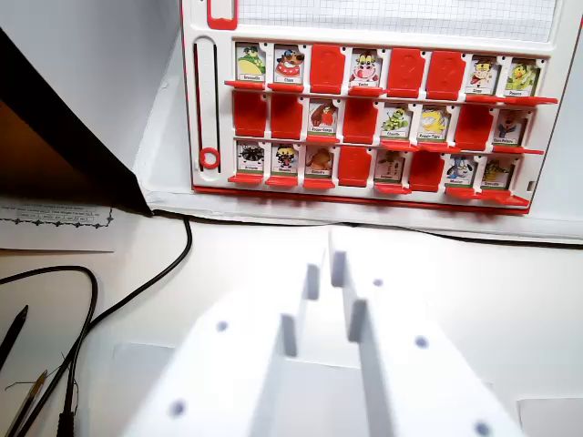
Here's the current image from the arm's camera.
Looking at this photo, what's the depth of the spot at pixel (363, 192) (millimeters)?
approx. 294 millimeters
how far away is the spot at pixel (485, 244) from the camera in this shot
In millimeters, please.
approx. 299 millimeters
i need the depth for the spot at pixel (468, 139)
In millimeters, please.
approx. 274 millimeters
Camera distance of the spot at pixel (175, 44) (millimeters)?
approx. 405 millimeters
